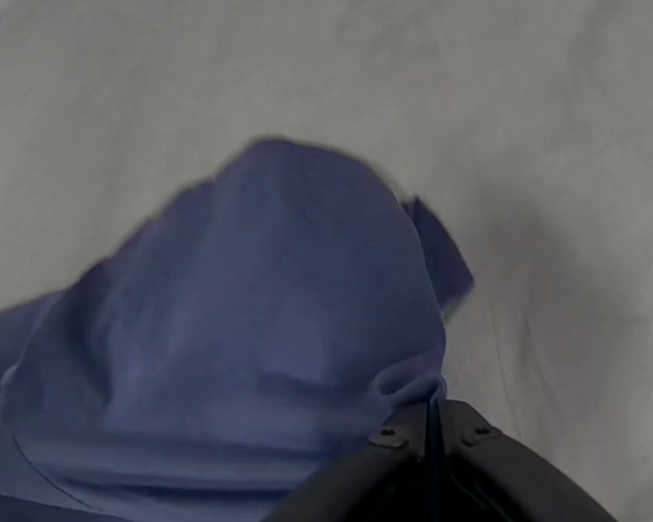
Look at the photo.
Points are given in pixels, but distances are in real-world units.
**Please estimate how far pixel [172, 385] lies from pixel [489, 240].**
Roughly 0.165 m in a straight line.

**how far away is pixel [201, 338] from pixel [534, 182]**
That's roughly 0.176 m.

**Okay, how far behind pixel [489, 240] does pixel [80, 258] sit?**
0.084 m behind.

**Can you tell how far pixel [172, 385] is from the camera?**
Roughly 0.200 m from the viewpoint.

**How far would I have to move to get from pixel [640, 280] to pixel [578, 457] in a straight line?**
Around 0.082 m.

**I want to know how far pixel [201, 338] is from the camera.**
Approximately 0.201 m.

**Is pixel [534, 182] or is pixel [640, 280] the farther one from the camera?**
Pixel [534, 182] is more distant.

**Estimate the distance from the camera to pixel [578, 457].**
Around 0.138 m.

